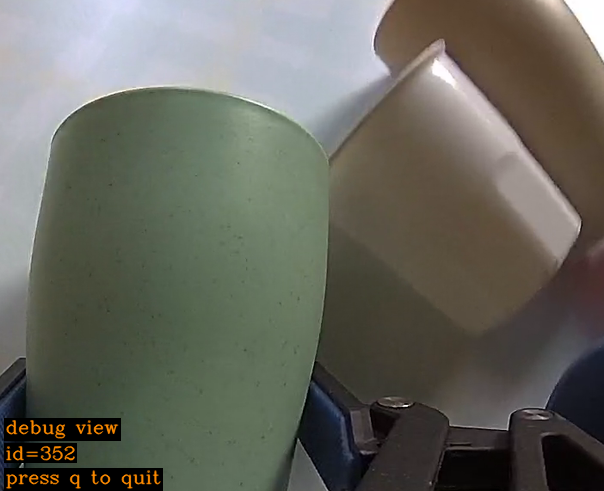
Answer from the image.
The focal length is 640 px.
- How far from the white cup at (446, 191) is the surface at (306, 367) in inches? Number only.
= 2.6
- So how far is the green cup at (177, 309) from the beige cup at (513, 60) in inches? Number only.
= 5.6
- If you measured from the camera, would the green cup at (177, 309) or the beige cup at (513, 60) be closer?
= green cup
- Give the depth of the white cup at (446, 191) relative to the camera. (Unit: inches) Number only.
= 6.4
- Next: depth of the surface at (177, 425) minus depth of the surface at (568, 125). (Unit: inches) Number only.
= -3.4
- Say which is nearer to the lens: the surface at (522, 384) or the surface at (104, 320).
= surface at (104, 320)
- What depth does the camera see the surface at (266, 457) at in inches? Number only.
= 4.4
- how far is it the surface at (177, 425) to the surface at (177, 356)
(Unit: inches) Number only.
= 0.5
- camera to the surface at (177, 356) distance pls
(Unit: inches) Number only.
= 4.2
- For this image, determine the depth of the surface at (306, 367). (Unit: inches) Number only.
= 4.8
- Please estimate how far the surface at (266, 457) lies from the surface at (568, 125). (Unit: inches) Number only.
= 5.6
